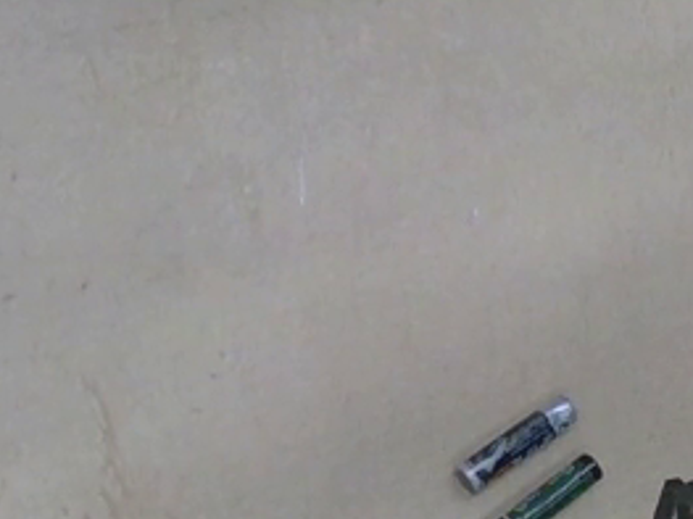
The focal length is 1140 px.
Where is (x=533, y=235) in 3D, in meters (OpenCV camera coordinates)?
(0.062, -0.007, 0.372)

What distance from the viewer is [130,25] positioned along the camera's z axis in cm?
35.7

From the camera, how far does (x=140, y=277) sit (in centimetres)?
34.3

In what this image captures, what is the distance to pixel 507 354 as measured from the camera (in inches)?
14.26

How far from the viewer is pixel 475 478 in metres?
0.344

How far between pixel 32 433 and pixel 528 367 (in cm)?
15.4

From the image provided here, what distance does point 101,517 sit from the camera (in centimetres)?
32.7

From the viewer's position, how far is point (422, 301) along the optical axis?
360mm

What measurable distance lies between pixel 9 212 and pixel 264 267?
0.077 m

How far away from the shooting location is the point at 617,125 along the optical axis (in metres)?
0.386

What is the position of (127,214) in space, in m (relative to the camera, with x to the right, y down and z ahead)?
(-0.065, -0.013, 0.346)

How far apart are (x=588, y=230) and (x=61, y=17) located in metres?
0.181

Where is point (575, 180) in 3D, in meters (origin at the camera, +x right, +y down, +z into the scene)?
(0.077, -0.026, 0.379)

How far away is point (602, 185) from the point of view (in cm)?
38.1

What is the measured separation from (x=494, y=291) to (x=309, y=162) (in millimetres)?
72

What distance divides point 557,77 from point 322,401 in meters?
0.137

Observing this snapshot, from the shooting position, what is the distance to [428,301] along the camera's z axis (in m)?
0.360
